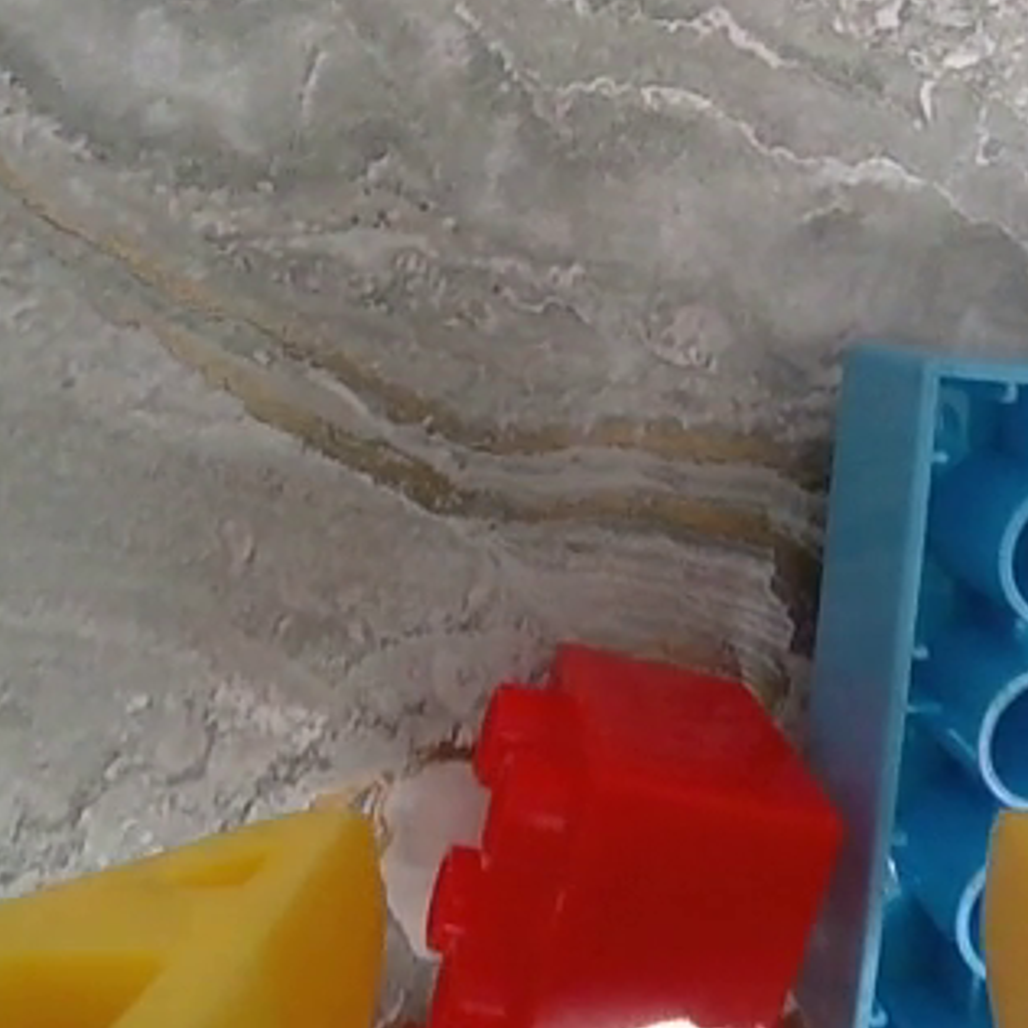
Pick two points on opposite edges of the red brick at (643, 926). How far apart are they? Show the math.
Physical span ≈ 3.0 cm
Edge pixels: (444, 869), (795, 970)
Apparent span = √((795 - 444)² + (970 - 869)²) = 365 px
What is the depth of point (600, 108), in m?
0.12
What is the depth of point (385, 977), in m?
0.12
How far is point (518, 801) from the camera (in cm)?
9.7
